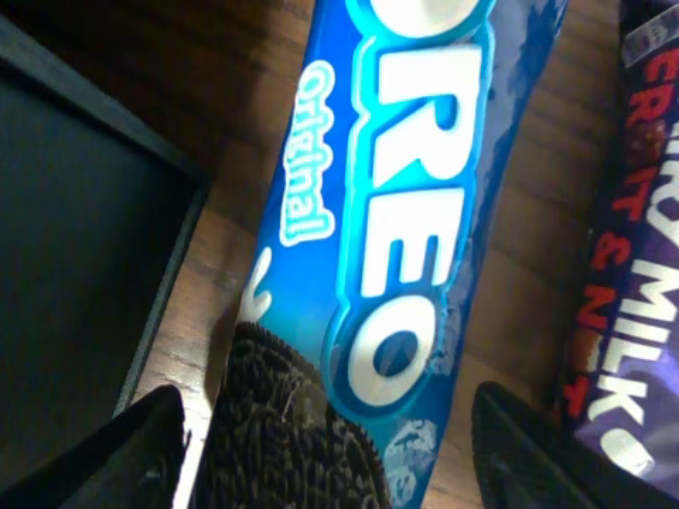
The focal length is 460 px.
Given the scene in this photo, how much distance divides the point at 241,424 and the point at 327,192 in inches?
1.51

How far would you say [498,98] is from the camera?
0.071m

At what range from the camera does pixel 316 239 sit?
6.9 centimetres

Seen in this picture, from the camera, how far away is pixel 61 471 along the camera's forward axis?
6.2 centimetres

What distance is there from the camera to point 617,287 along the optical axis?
9.0cm

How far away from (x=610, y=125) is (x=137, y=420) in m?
0.121

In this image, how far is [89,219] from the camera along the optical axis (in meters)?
0.074

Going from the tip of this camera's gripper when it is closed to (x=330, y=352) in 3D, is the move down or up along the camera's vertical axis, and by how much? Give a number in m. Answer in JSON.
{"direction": "up", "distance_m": 0.020}

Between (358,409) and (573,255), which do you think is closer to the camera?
(358,409)

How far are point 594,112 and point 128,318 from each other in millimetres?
119

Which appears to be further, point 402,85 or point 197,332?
point 197,332

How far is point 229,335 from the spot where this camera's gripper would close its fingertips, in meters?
0.030

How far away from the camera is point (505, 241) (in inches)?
4.38

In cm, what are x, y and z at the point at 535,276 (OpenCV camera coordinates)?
(4.7, 0.5, 11.2)

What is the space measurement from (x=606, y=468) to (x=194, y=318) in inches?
3.36

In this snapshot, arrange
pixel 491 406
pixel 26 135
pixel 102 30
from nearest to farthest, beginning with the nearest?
pixel 26 135
pixel 491 406
pixel 102 30

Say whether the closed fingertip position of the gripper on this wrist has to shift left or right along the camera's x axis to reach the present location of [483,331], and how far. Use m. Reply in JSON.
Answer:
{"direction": "right", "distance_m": 0.038}

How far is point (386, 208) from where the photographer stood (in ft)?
0.222

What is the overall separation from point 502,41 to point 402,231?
33 millimetres

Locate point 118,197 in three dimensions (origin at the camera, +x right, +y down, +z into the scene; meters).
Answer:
(-0.039, -0.010, 0.080)

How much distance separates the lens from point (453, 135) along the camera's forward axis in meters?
0.069

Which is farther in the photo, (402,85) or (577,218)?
(577,218)

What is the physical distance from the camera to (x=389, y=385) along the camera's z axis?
2.69 inches

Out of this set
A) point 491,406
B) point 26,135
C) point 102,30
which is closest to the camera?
point 26,135

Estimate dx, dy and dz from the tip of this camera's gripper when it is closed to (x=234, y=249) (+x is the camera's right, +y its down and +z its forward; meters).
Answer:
(-0.021, -0.036, 0.014)

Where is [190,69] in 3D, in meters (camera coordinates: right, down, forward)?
(-0.036, -0.044, 0.108)

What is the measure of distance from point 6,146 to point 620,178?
108 mm
